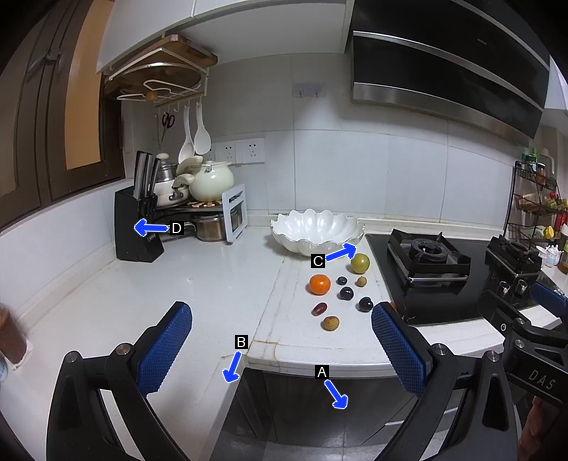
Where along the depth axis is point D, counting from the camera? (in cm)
52.7
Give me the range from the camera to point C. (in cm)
63.8
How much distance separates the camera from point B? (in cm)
25.9
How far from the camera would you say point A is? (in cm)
33.9
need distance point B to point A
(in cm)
25.7
